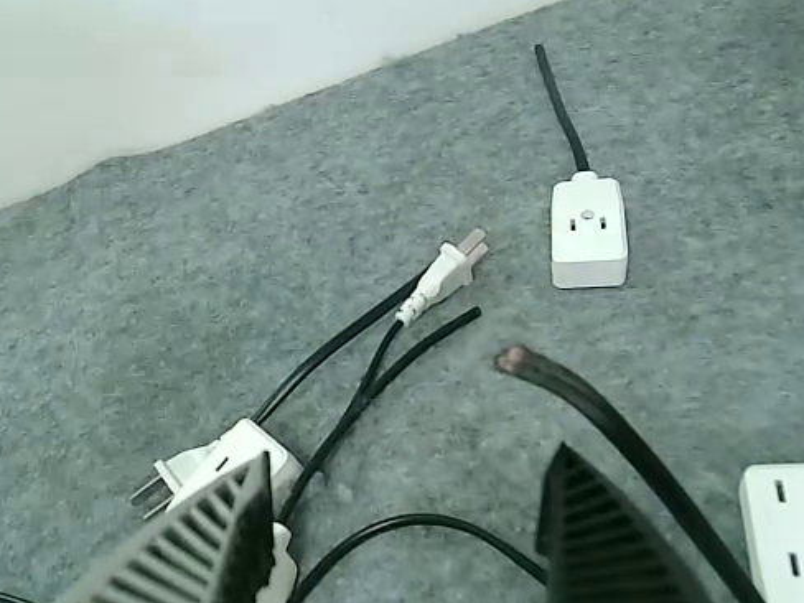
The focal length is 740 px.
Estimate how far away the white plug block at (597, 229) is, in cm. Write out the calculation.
Physical size: about 2.9 cm
Edge pixels: (552, 229), (626, 229)
Size in pixels = 626 - 552 = 74 px
Distance from the camera = focal length * physical size / size in pixels = 740 * 2.9 / 74 = 29.0 cm
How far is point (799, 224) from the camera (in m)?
0.309
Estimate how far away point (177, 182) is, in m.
0.440
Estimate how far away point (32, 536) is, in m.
0.313
